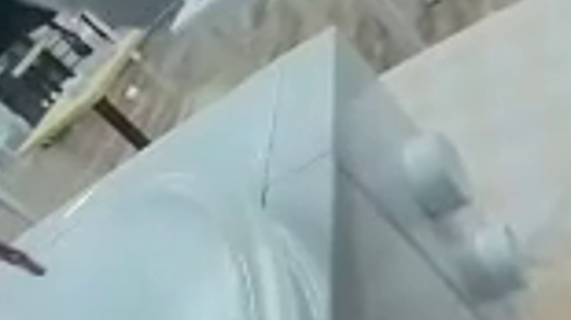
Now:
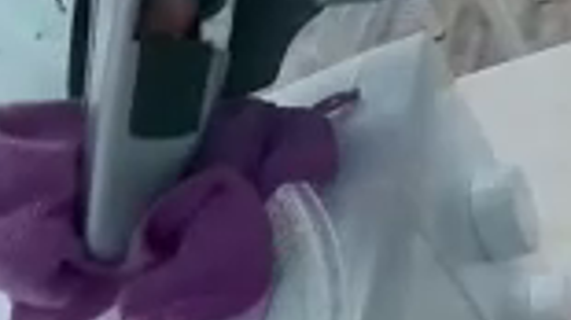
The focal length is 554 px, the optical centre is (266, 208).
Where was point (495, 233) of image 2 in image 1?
[433, 191]
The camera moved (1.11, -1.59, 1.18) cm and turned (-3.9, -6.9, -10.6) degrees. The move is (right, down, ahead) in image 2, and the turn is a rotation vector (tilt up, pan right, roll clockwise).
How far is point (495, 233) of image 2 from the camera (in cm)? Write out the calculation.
Match in image 1: (433, 191)
Lens distortion: too large to triangulate
Depth by eye ≈ 21.9 cm
